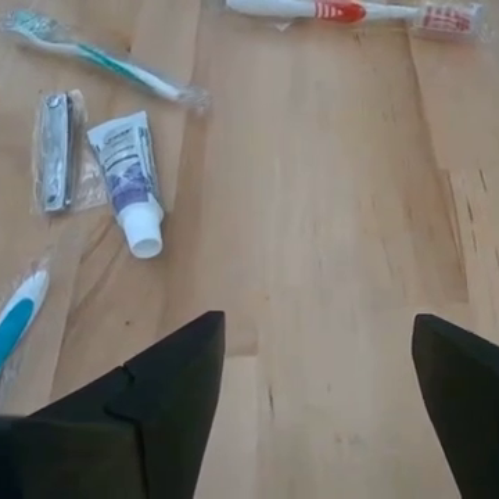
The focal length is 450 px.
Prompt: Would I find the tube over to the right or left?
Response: left

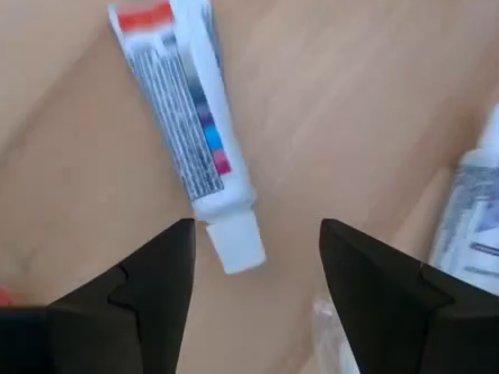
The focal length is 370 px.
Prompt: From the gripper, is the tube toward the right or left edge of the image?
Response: left

